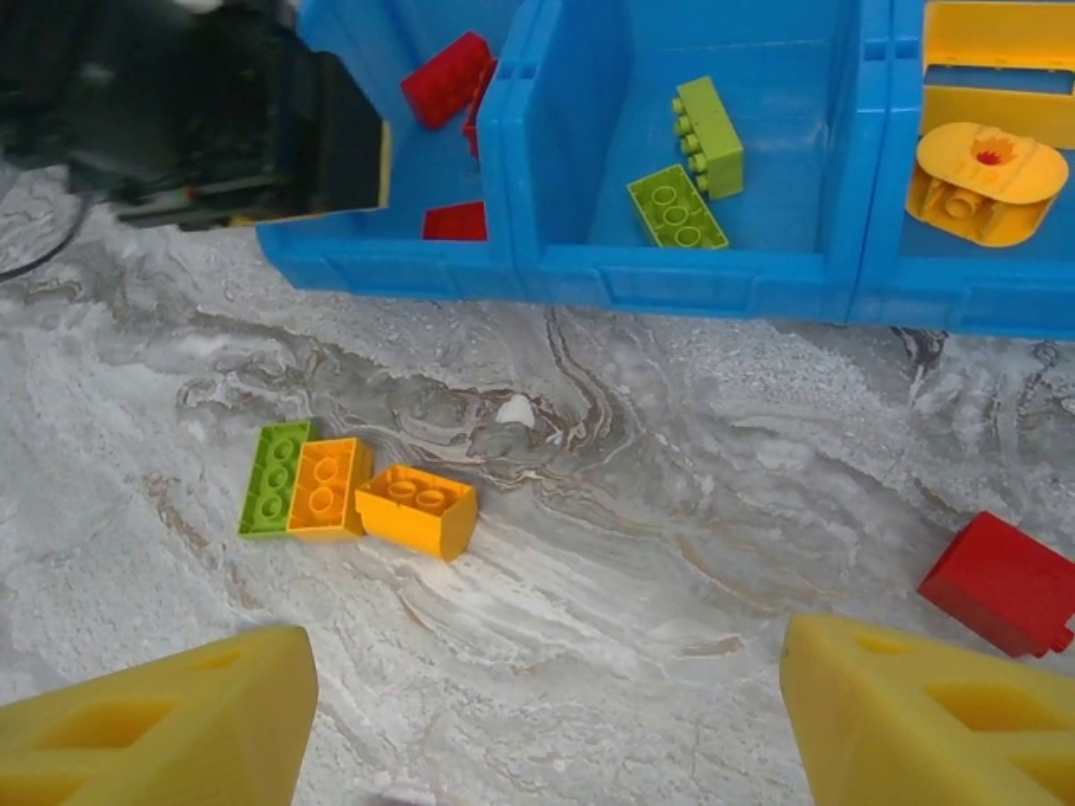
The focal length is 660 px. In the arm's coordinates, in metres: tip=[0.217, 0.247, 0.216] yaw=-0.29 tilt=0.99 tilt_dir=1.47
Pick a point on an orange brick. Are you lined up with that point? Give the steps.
Orange brick: pixel (328, 487)
Where the gripper would land if it went straight down: (681, 729)
Offset right in the picture ~ -0.157 m
Offset up in the picture ~ 0.111 m
Picture right, in the arm's axes = (cos(yaw), sin(yaw)) = (cos(-0.29), sin(-0.29)) = (0.958, -0.286)
Picture up, in the arm's axes = (-sin(yaw), cos(yaw)) = (0.286, 0.958)
Move = offset right * picture right + offset up * picture up = -0.157 * (0.958, -0.286) + 0.111 * (0.286, 0.958) = (-0.119, 0.151) m
Goal = tip + move = (0.217, 0.247) + (-0.119, 0.151) = (0.098, 0.398) m
Length of the move = sqrt((-0.119)**2 + 0.151**2) = 0.192 m
Lined up (within 0.02 m)? 0.192 >= 0.02, so no
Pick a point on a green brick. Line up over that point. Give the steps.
Green brick: pixel (274, 477)
Where the gripper would land if it went straight down: (681, 729)
Offset right in the picture ~ -0.195 m
Offset up in the picture ~ 0.123 m
Picture right, in the arm's axes = (cos(yaw), sin(yaw)) = (cos(-0.29), sin(-0.29)) = (0.958, -0.286)
Picture up, in the arm's axes = (-sin(yaw), cos(yaw)) = (0.286, 0.958)
Move = offset right * picture right + offset up * picture up = -0.195 * (0.958, -0.286) + 0.123 * (0.286, 0.958) = (-0.152, 0.174) m
Goal = tip + move = (0.217, 0.247) + (-0.152, 0.174) = (0.065, 0.421) m
Length of the move = sqrt((-0.152)**2 + 0.174**2) = 0.231 m
Lined up already (within 0.02 m)? 0.231 >= 0.02, so no
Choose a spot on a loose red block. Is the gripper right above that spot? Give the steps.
Loose red block: pixel (1003, 581)
Where the gripper would land if it went straight down: (681, 729)
Offset right in the picture ~ 0.120 m
Offset up in the picture ~ 0.041 m
Picture right, in the arm's axes = (cos(yaw), sin(yaw)) = (cos(-0.29), sin(-0.29)) = (0.958, -0.286)
Picture up, in the arm's axes = (-sin(yaw), cos(yaw)) = (0.286, 0.958)
Move = offset right * picture right + offset up * picture up = 0.120 * (0.958, -0.286) + 0.041 * (0.286, 0.958) = (0.127, 0.005) m
Goal = tip + move = (0.217, 0.247) + (0.127, 0.005) = (0.344, 0.252) m
Length of the move = sqrt(0.127**2 + 0.005**2) = 0.127 m
Lined up (within 0.02 m)? 0.127 >= 0.02, so no
